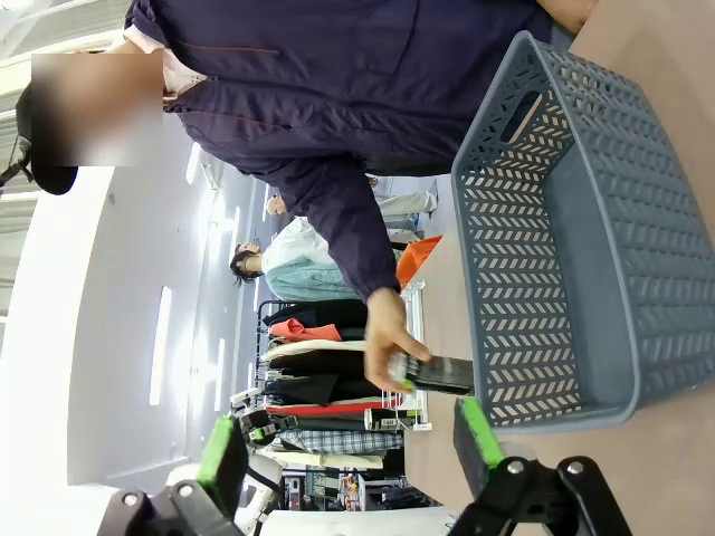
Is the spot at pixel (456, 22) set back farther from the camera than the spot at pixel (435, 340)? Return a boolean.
False
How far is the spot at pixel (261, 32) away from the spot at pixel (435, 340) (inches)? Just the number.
30
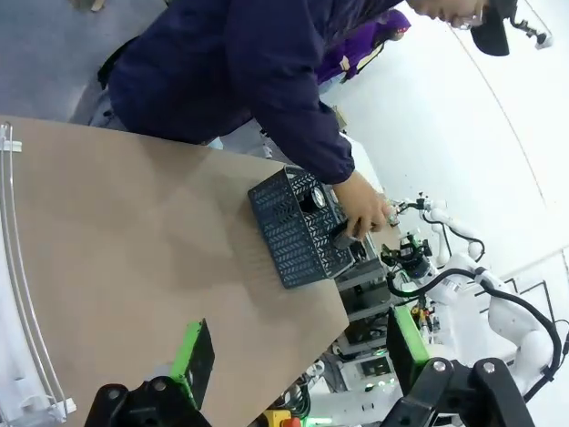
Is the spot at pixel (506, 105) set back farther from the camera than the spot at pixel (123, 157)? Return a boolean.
True
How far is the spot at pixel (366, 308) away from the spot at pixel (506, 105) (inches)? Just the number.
113
